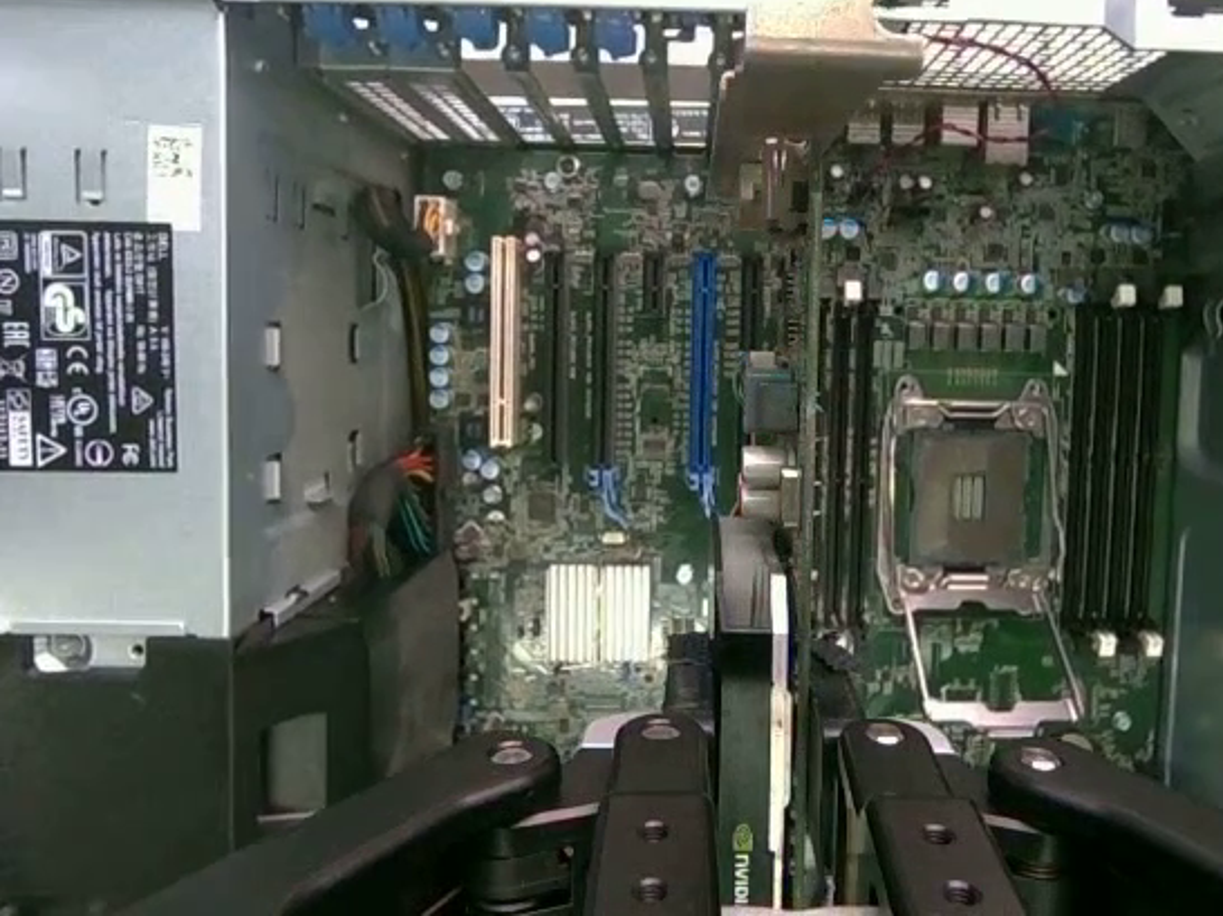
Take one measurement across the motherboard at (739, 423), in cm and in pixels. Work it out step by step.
Physical size ≈ 31.7 cm
Edges: (433, 415), (1172, 435)
Size in pixels = √((1172 - 433)² + (435 - 415)²) = 739 px
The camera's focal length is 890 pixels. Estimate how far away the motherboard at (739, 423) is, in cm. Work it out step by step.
Depth = focal length · physical size / size in pixels = 890 · 31.7 / 739 = 38.2 cm
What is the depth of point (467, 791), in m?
0.09
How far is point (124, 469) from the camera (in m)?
0.23
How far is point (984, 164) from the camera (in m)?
0.37
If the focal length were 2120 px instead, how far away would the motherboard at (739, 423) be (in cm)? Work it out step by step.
Depth = focal length · physical size / size in pixels = 2120 · 31.7 / 739 = 90.9 cm
